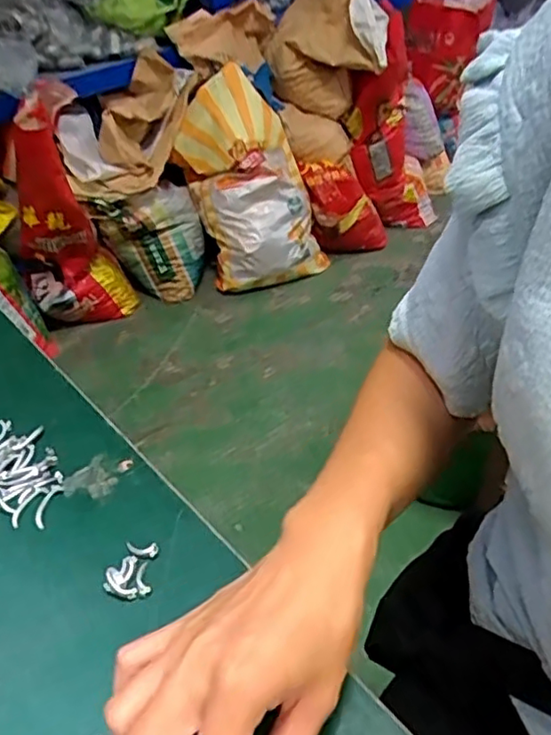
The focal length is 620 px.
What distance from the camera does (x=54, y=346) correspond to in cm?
172.0

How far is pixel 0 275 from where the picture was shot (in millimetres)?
1627

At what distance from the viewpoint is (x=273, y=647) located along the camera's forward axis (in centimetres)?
24.4

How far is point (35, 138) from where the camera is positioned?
4.811 feet

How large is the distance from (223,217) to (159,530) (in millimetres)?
1534

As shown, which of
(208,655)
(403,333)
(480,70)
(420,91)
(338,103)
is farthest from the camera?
(420,91)

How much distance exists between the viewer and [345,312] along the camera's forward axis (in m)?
1.788

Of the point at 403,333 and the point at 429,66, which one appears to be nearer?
the point at 403,333

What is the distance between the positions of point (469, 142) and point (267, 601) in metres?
0.216

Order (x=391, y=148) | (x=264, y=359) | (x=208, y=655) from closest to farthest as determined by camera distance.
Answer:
(x=208, y=655) < (x=264, y=359) < (x=391, y=148)

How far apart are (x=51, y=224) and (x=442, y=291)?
1.442m

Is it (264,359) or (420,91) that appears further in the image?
(420,91)

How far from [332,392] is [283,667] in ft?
4.245

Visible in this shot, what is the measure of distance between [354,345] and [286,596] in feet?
4.699

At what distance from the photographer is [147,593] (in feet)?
1.115

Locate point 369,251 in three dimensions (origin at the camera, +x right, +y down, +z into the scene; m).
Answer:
(0.307, -0.379, 2.030)

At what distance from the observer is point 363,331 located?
171.4 cm

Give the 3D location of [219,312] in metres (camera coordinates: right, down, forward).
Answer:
(-0.163, -0.161, 1.832)

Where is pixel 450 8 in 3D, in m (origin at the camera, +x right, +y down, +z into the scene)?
(0.615, -1.262, 2.199)

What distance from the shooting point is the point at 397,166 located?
2.038 m

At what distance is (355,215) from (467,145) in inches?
68.87

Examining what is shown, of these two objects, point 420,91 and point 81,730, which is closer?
point 81,730

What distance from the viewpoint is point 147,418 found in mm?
1495
